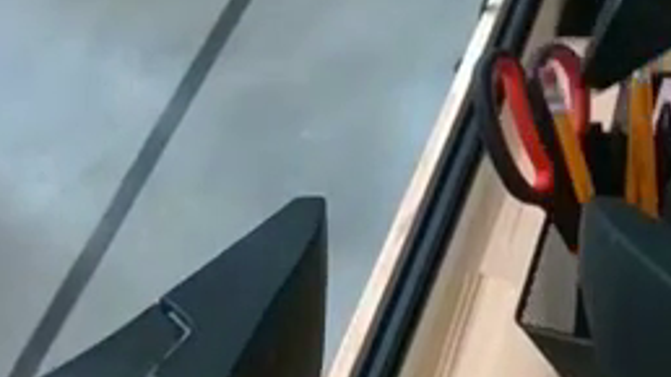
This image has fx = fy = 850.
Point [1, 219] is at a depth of 2.27 metres.
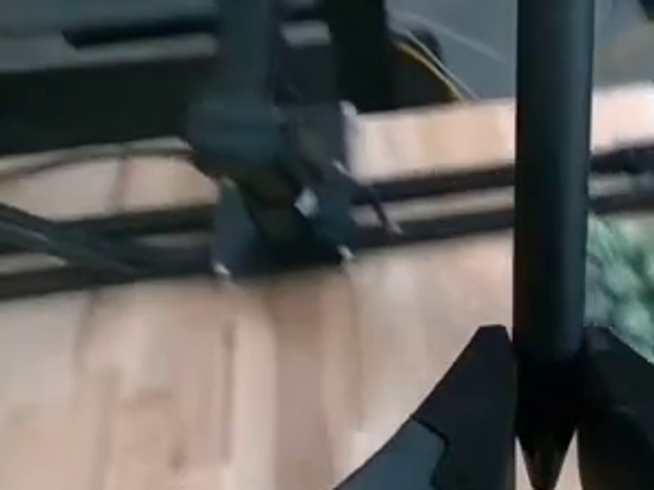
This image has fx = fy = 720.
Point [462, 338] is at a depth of 0.58 metres.
